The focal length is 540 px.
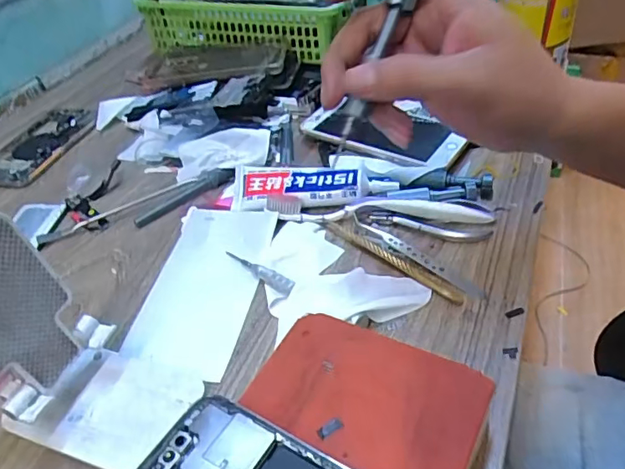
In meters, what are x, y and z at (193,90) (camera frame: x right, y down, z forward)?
(-0.132, -0.160, 0.601)

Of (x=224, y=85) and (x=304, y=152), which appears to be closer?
(x=304, y=152)

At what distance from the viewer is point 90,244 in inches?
17.76

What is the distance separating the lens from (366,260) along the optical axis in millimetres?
399

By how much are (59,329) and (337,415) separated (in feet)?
0.55

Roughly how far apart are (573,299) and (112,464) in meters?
1.25

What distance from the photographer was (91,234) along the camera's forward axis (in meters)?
0.46

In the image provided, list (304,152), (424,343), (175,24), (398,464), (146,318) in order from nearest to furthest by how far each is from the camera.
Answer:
(398,464) → (424,343) → (146,318) → (304,152) → (175,24)

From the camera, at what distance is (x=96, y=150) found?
0.56 meters

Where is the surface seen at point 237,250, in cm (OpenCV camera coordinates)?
(-5.8, 1.3, 41.8)

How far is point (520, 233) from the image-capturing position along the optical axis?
0.41 metres

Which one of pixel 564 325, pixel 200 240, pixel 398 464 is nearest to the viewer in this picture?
pixel 398 464

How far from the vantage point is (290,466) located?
239 millimetres

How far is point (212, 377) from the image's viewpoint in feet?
1.10

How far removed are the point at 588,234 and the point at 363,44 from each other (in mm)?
1227

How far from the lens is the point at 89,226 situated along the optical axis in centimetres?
46.7

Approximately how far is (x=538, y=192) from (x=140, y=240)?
1.091 feet

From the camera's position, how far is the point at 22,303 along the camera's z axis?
0.29m

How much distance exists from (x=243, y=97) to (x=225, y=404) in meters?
0.36

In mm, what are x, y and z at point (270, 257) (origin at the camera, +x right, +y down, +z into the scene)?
(-32, 17, 408)

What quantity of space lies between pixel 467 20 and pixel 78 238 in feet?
1.15

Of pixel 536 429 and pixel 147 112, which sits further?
pixel 147 112
